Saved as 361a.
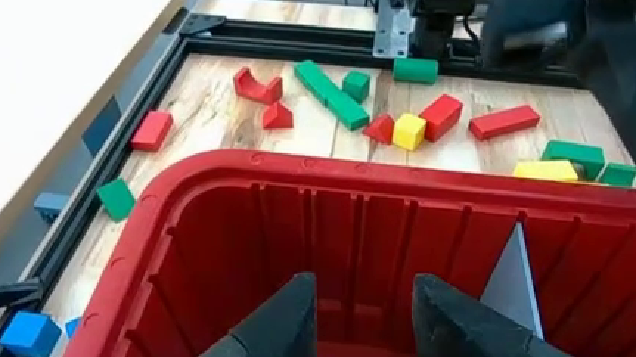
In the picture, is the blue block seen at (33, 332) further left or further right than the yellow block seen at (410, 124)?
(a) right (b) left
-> b
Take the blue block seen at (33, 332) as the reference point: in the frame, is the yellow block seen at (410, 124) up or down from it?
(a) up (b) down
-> a
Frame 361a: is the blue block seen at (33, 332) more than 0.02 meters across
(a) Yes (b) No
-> a
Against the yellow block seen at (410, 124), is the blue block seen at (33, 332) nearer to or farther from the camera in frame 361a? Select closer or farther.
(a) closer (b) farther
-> a
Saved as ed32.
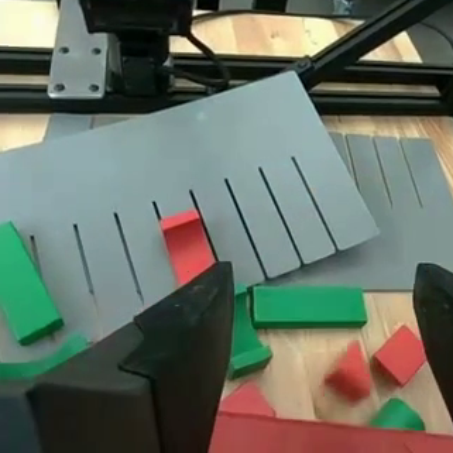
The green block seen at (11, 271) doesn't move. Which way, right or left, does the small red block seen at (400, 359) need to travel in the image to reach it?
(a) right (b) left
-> b
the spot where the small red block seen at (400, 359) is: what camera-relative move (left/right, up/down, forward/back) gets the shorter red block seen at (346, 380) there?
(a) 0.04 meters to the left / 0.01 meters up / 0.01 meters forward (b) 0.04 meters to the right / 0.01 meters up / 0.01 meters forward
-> b
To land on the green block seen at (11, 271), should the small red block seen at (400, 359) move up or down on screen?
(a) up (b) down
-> a
